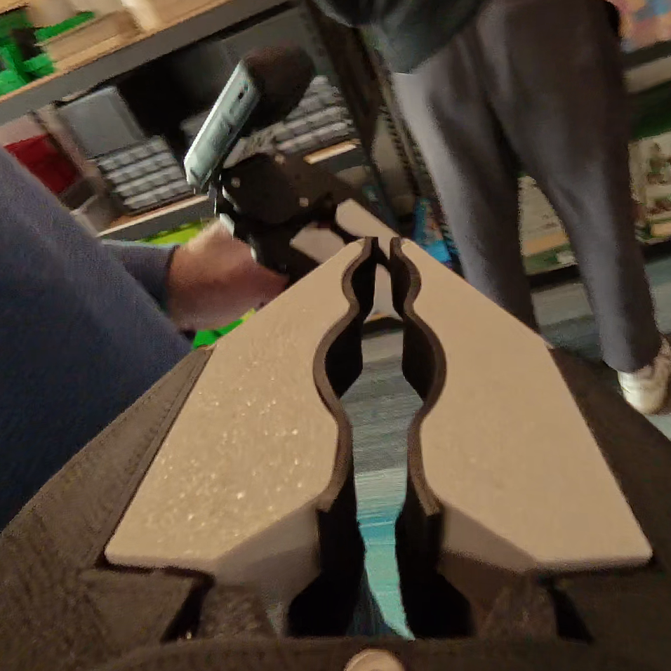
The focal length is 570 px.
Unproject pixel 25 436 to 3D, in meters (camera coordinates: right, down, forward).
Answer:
(-0.097, 0.030, 0.193)

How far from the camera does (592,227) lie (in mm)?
1100

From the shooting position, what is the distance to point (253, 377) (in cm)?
9.1

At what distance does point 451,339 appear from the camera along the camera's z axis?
9.7 cm

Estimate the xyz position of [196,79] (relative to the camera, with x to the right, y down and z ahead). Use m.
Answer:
(-0.416, -0.799, 1.721)

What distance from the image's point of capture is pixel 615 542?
0.065 m

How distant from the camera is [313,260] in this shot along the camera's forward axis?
32.3 centimetres

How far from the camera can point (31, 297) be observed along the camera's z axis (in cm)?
20.8

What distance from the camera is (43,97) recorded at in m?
1.583

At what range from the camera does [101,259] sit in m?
0.244

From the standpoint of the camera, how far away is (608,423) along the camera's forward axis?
7.9 centimetres
